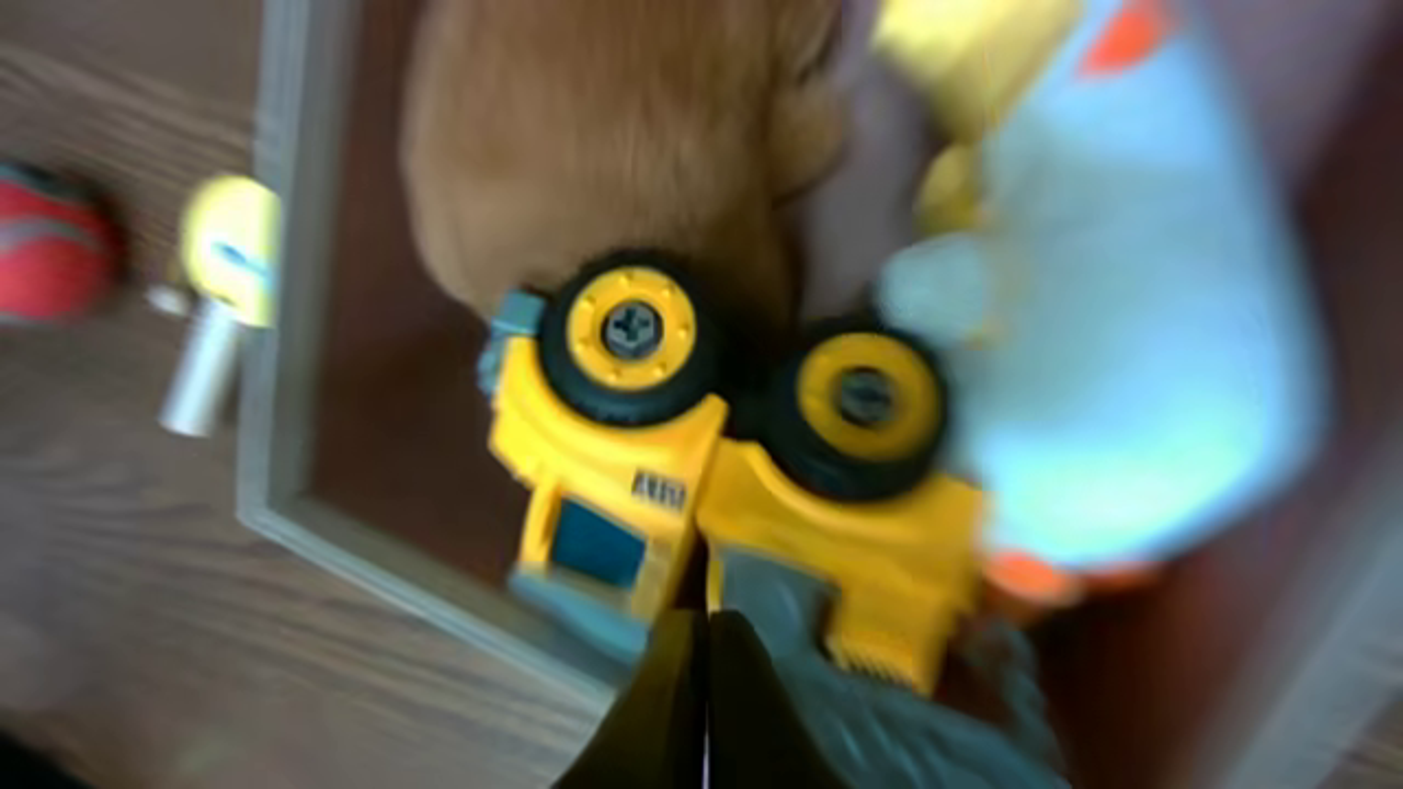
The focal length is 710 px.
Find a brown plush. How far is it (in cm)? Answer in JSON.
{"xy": [621, 121], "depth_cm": 13.3}
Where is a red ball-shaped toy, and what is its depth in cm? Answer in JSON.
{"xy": [55, 231], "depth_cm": 24.6}
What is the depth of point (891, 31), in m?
0.14
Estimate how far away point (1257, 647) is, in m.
0.11
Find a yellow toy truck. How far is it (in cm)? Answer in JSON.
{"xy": [805, 489], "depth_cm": 12.2}
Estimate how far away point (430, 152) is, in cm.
13.6
